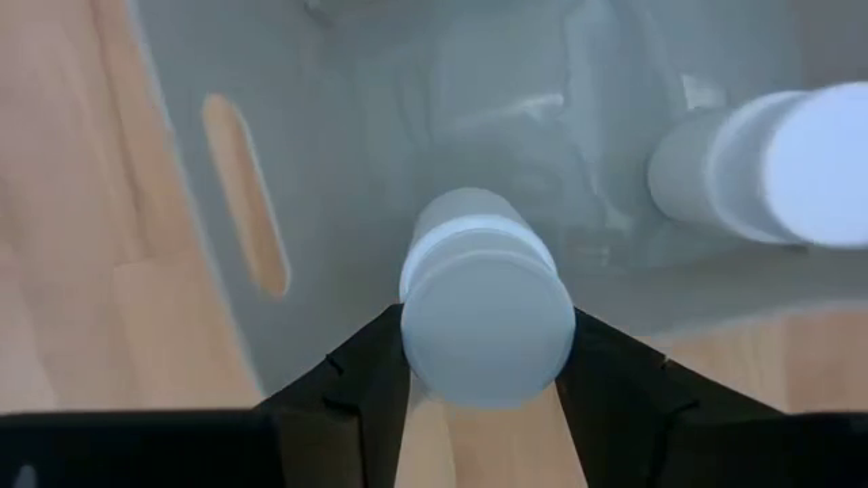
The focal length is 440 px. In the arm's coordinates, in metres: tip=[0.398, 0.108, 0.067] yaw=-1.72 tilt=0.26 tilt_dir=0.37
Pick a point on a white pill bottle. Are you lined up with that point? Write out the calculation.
White pill bottle: pixel (484, 293)
Where the gripper would land: (477, 321)
Offset right in the picture ≈ 0.002 m
Offset up in the picture ≈ 0.012 m
Picture right, in the arm's axes = (cos(yaw), sin(yaw)) = (cos(-1.72), sin(-1.72)) = (-0.149, -0.989)
Picture up, in the arm's axes = (-sin(yaw), cos(yaw)) = (0.989, -0.149)
Move = offset right * picture right + offset up * picture up = 0.002 * (-0.149, -0.989) + 0.012 * (0.989, -0.149) = (0.012, -0.004) m
Target = tip + move = (0.398, 0.108) + (0.012, -0.004) = (0.410, 0.104) m
Length of the move = sqrt(0.012^2 + (-0.004)^2) = 0.013 m
Lined up (within 0.02 m)? 0.013 < 0.02, so yes
